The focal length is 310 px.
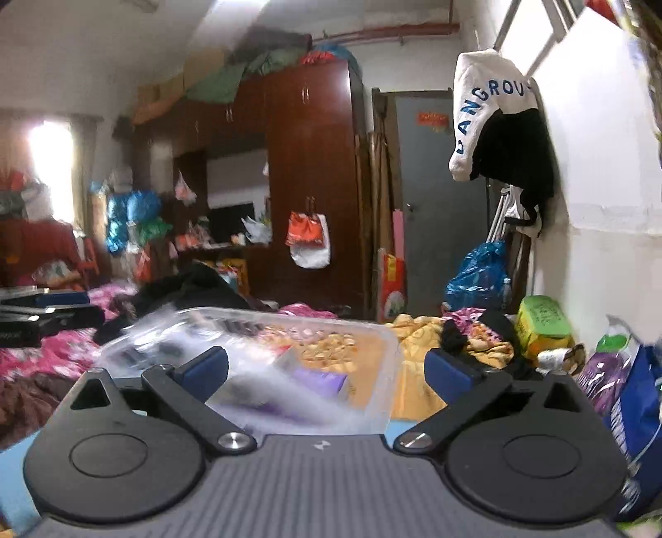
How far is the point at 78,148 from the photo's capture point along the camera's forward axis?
2478mm

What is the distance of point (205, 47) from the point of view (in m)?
2.567

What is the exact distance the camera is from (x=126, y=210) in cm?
273.2

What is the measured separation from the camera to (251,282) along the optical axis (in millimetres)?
2790

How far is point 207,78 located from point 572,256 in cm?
330.0

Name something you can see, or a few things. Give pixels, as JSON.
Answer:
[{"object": "blue bag", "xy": [637, 422]}, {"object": "purple packet", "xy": [604, 368]}]

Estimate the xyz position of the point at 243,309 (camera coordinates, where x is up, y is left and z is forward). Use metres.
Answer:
(-0.154, 0.407, 1.455)

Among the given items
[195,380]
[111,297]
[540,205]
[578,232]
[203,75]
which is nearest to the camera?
[195,380]

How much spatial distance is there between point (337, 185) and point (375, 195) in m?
0.395

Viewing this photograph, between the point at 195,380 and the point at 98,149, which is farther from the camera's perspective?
the point at 98,149

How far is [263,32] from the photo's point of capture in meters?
2.296

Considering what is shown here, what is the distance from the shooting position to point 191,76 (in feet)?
8.455

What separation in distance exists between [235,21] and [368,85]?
1.570 metres

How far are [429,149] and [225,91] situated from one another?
197.5 cm

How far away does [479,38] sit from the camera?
157.3 cm

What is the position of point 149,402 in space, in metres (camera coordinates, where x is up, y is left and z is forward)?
(-0.036, 0.051, 0.073)

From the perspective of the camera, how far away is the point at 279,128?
2.413 metres

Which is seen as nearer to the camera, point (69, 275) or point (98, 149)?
point (69, 275)
